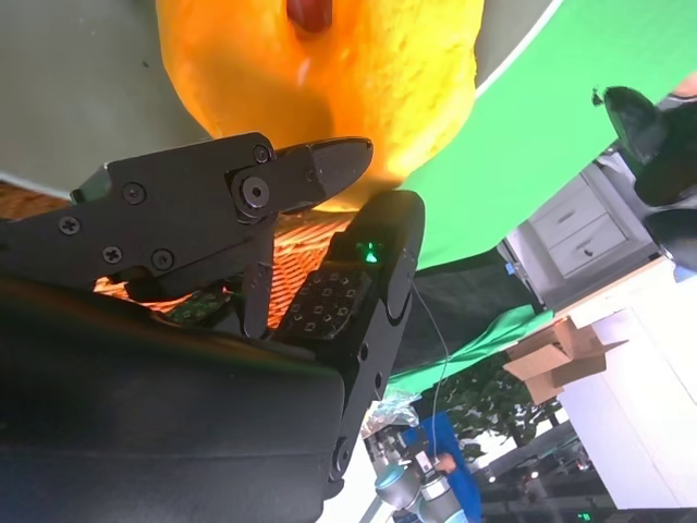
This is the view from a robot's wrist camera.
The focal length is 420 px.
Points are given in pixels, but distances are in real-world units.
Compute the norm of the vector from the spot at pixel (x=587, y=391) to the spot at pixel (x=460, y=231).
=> Just about 2598 millimetres.
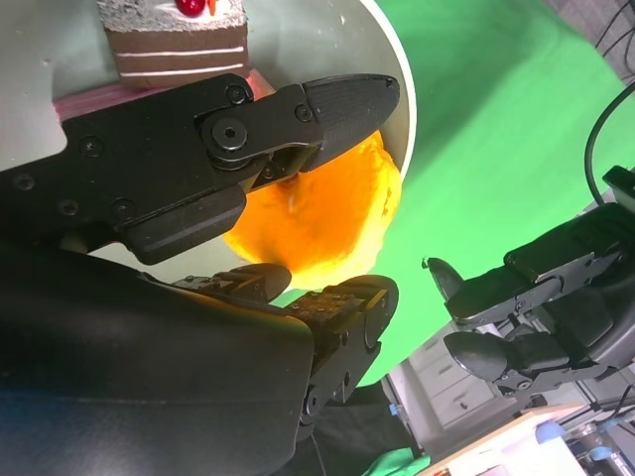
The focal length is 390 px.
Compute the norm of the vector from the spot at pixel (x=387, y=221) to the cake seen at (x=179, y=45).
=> Just about 125 millimetres.
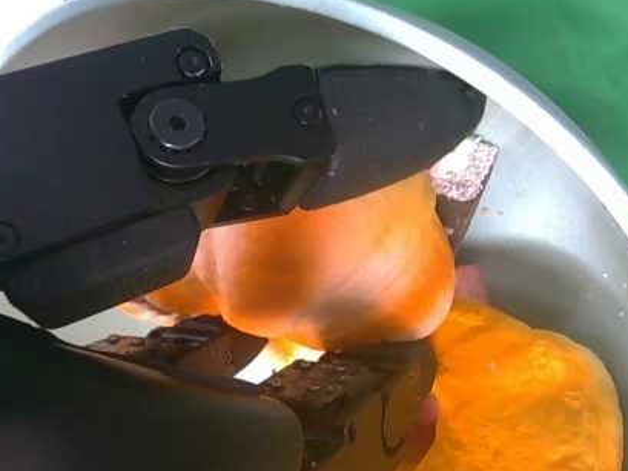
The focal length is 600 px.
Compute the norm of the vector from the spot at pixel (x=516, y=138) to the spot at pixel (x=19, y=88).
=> Just about 111 millimetres.
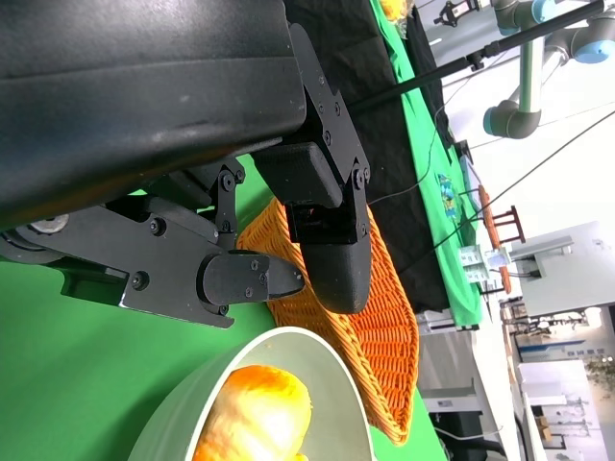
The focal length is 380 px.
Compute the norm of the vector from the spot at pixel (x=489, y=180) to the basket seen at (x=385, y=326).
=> Just about 1771 millimetres.
